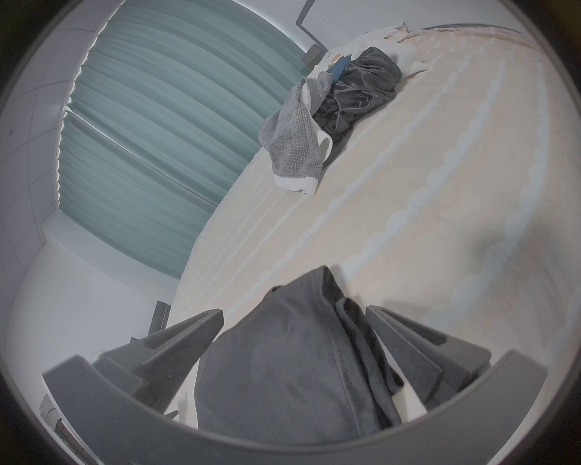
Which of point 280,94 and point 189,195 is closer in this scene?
point 280,94

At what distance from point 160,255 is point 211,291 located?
2228 millimetres

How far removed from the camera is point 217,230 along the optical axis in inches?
28.53

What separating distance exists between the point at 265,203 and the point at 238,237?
118 millimetres

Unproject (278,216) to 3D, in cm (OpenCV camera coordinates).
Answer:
(-2.1, -3.0, 28.9)

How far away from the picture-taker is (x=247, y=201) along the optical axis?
53.9cm

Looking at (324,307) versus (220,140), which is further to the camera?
(220,140)

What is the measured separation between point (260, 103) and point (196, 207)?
4.135 ft

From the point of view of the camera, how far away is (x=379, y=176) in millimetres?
154

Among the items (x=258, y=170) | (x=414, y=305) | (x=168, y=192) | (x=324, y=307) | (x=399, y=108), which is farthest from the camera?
(x=168, y=192)

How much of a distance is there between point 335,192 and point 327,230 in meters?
0.058

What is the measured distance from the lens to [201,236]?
1.189m

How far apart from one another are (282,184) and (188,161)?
4.979ft

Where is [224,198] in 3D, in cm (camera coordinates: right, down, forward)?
(-52.1, -27.7, 117.9)

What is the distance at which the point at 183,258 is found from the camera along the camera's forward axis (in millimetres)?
2003

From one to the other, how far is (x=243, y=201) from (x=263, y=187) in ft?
0.518

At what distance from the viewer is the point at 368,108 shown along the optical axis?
0.205 metres

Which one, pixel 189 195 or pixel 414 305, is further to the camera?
pixel 189 195

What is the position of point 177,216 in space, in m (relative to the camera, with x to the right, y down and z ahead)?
(-1.330, -0.191, 1.611)

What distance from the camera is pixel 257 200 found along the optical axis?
44.1 cm

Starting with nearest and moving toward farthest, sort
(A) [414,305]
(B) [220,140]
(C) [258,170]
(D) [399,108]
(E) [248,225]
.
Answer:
1. (A) [414,305]
2. (D) [399,108]
3. (E) [248,225]
4. (C) [258,170]
5. (B) [220,140]

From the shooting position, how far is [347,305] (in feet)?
0.359

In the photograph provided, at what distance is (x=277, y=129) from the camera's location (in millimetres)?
262
